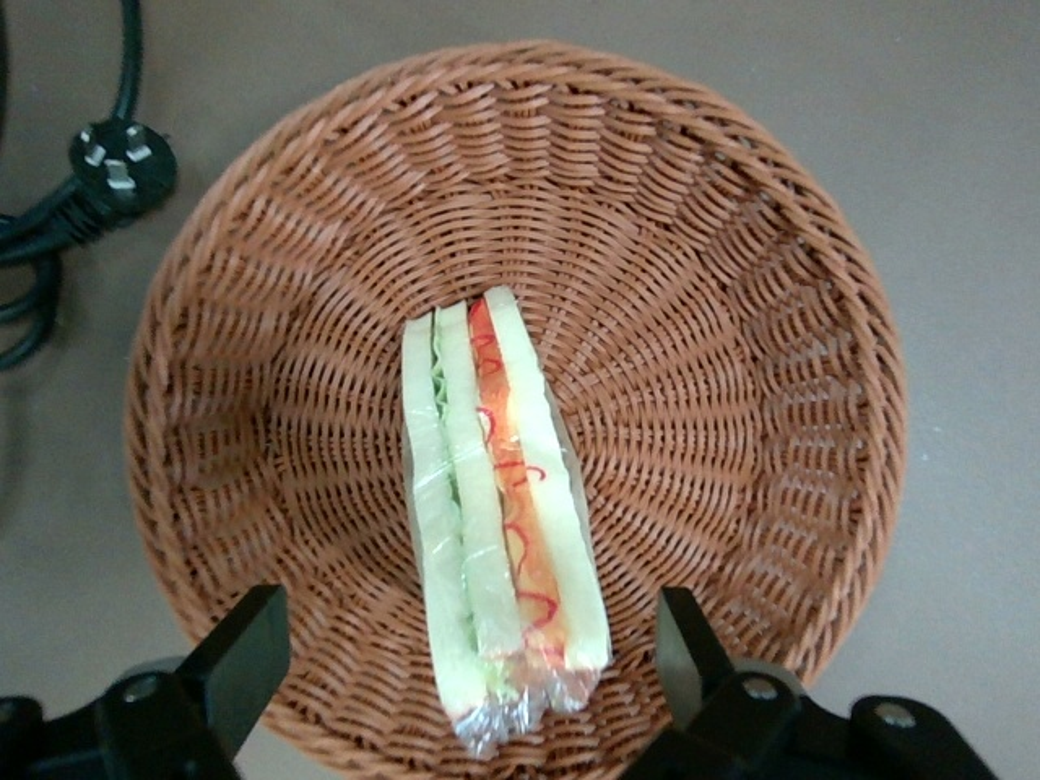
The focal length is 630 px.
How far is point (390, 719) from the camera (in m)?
0.261
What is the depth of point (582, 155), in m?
0.252
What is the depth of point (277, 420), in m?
0.277
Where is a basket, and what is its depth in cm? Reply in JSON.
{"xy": [732, 325], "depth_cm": 27.4}
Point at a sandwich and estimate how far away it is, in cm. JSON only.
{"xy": [496, 538], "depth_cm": 18.7}
